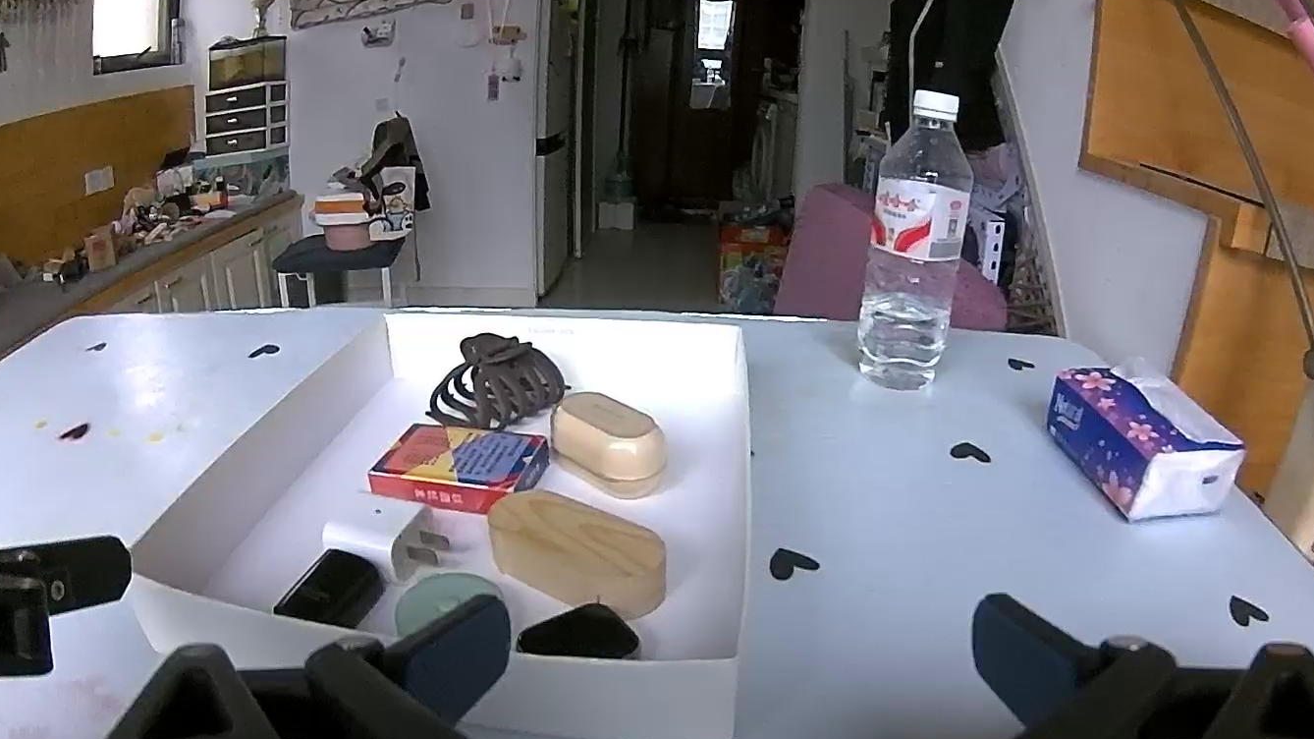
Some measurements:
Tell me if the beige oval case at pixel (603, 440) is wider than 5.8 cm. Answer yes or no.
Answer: No
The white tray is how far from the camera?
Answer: 30.9 cm
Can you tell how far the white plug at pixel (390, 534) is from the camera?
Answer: 29.1 cm
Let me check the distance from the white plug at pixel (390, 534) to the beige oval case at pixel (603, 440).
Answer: 11.8 cm
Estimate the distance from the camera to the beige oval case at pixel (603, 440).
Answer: 36.4 cm
